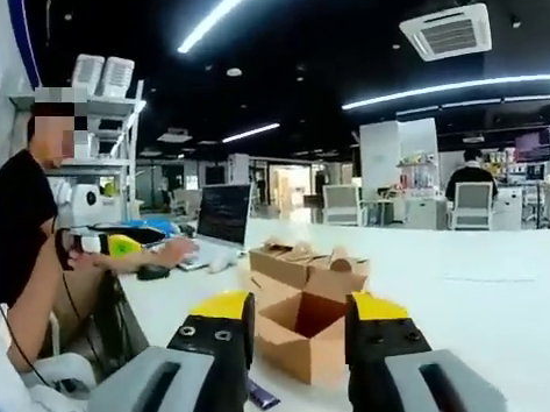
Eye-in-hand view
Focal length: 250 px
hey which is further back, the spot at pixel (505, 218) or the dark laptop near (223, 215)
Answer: spot at pixel (505, 218)
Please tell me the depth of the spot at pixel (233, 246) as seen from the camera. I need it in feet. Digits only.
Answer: 3.0
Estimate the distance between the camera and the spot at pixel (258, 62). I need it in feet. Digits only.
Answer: 9.6
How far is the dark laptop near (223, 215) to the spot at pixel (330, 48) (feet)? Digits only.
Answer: 8.8
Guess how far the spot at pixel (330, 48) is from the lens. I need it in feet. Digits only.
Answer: 8.3
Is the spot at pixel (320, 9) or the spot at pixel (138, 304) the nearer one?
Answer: spot at pixel (138, 304)
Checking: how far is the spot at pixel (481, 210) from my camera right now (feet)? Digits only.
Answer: 6.4
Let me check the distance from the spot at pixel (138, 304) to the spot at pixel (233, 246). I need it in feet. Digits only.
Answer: 1.6
